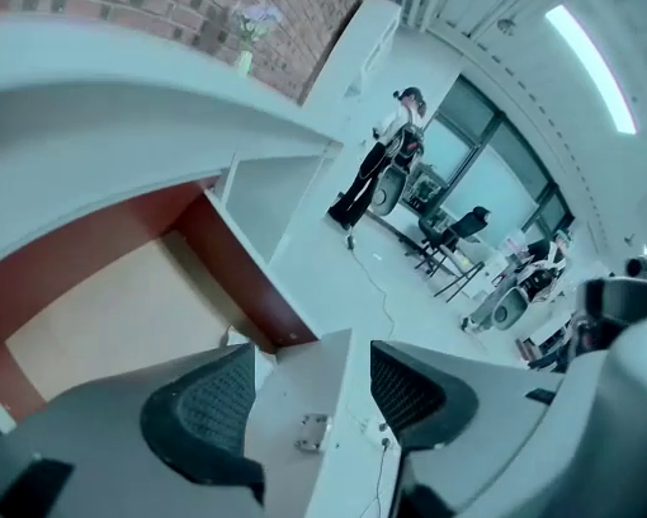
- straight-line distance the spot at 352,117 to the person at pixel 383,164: 1.25 metres
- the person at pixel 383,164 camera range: 1.51 metres
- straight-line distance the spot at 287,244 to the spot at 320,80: 1.37 metres
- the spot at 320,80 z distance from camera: 1.21 metres
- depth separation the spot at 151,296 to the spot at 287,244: 1.13 metres
